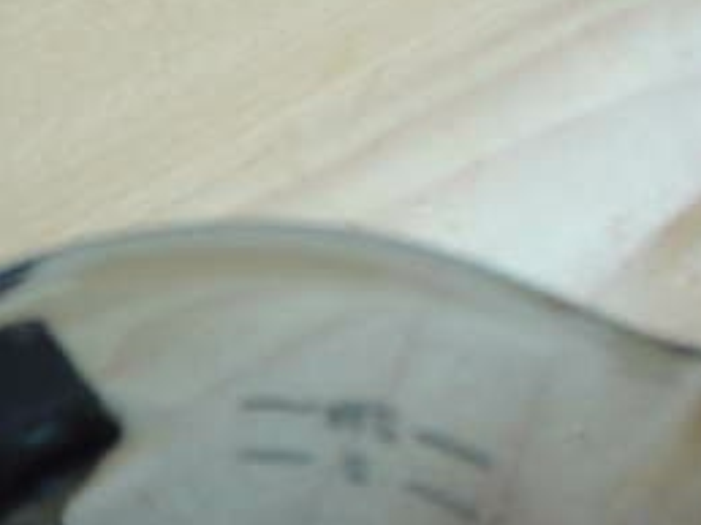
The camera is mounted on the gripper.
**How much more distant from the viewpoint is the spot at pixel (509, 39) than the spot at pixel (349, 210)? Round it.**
about 1 inch

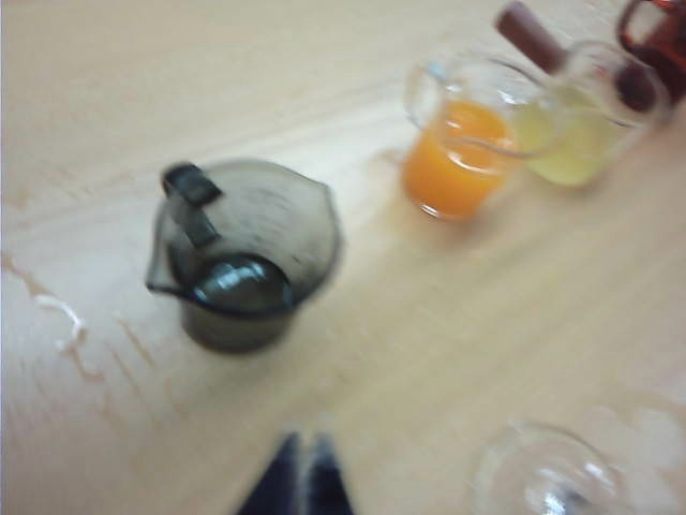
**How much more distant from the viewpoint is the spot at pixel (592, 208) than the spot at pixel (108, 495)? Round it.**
about 5 inches

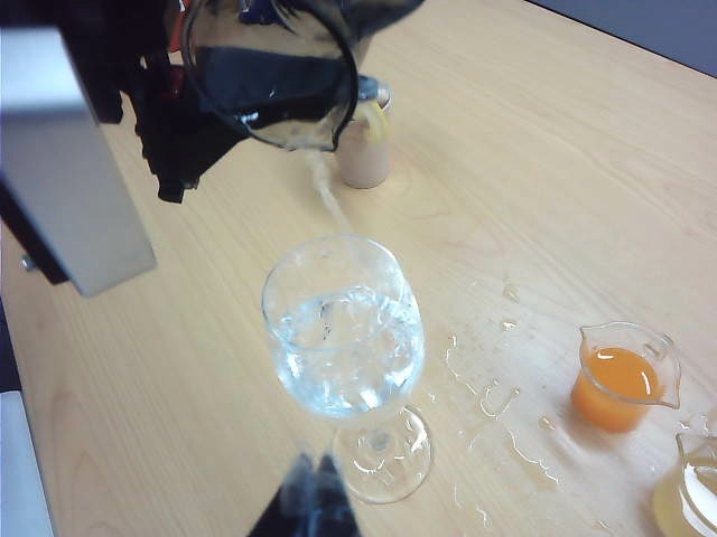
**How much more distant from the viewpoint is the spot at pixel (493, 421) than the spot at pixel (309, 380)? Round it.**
about 5 inches

